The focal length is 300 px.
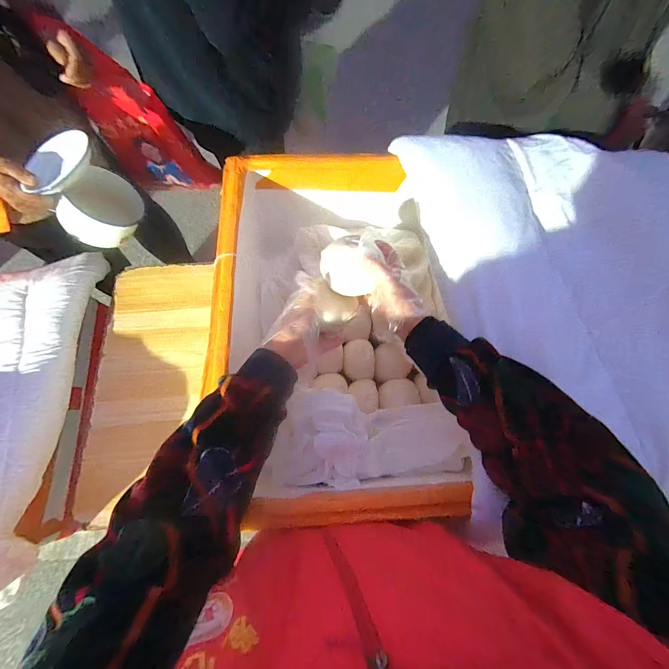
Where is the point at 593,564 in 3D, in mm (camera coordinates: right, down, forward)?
(172, 153, 199)

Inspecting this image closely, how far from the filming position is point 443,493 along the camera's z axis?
0.343 meters

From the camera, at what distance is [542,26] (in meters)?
0.523

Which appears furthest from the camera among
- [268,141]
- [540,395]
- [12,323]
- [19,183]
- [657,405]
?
[268,141]

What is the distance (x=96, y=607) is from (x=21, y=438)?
1.774 ft

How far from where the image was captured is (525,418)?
0.296m

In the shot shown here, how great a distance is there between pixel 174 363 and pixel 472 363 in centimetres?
61.6

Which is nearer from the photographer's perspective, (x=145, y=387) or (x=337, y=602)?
(x=337, y=602)

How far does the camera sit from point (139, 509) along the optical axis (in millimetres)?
246

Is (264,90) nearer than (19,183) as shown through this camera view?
No

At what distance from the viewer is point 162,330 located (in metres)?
0.705

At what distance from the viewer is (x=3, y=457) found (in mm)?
511

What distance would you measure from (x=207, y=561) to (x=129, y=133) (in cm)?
96.6

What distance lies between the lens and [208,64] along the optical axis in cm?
58.1

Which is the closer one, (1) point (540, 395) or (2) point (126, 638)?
(2) point (126, 638)

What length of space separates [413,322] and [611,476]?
0.233 metres

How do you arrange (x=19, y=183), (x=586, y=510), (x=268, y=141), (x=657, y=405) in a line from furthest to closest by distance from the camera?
(x=268, y=141), (x=19, y=183), (x=657, y=405), (x=586, y=510)

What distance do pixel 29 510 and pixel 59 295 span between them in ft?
1.456

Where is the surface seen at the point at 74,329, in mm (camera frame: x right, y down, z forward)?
(-571, -11, 656)

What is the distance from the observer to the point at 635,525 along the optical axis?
0.689 feet

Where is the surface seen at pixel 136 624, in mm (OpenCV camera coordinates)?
(-116, 170, 175)

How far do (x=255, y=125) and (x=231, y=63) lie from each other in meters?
0.155

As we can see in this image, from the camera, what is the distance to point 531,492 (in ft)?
0.872
